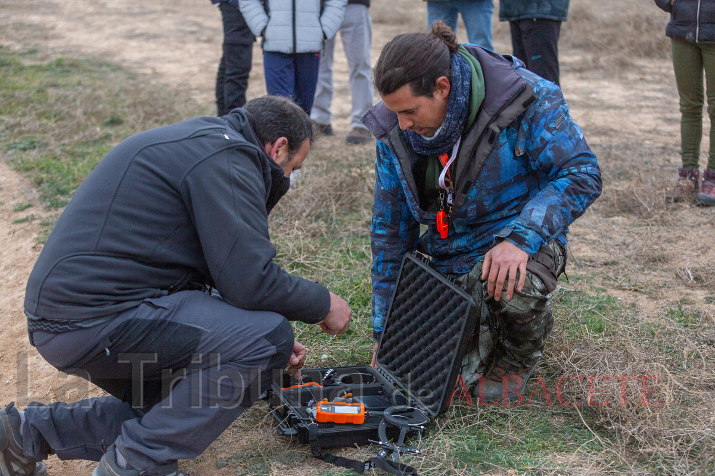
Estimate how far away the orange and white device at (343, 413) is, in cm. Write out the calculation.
Edges: (316, 410), (364, 412)
Actual size ≈ 18.3 cm
Size in the image = √((364 - 316)² + (412 - 410)²) = 48 px
Focal length ≈ 660 px
Depth = focal length · actual size / size in the image = 660 · 18.3 / 48 = 251.6 cm
